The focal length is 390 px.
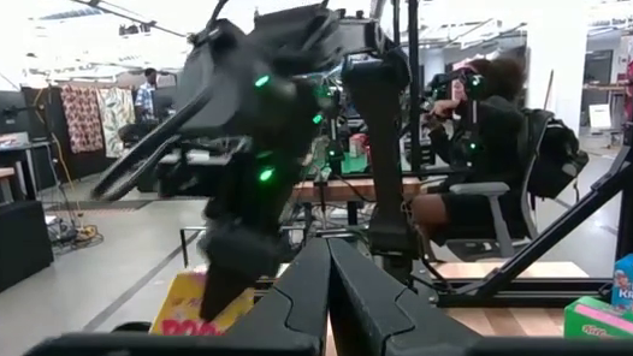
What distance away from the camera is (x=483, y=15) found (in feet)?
16.037

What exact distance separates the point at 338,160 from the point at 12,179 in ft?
10.556

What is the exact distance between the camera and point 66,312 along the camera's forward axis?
2370 millimetres

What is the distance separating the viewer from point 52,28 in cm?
488.7

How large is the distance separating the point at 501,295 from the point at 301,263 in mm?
696

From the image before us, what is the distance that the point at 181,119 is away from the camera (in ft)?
0.843

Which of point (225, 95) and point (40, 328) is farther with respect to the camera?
point (40, 328)

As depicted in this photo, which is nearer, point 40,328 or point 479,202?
point 479,202

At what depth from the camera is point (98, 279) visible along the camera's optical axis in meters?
2.840

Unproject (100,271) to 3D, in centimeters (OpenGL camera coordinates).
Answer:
(-172.9, -74.6, -298.9)

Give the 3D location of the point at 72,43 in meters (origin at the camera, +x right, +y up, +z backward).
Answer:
(-3.255, 1.794, -5.037)

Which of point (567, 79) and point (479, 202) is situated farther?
point (567, 79)

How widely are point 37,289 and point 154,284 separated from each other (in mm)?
880

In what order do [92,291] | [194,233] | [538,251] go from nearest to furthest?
[538,251] → [92,291] → [194,233]

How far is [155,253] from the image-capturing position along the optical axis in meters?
3.308

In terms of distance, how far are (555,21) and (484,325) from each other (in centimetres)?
528.4

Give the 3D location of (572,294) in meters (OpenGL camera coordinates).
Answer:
(0.432, -0.197, -0.673)

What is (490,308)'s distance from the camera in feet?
2.198

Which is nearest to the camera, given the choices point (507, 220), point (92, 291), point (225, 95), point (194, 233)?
point (225, 95)

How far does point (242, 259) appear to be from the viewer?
0.860 ft

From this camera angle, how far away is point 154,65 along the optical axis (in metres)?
5.430

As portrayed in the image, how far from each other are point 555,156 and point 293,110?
186.1 cm

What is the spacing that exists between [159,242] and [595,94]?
539.3cm
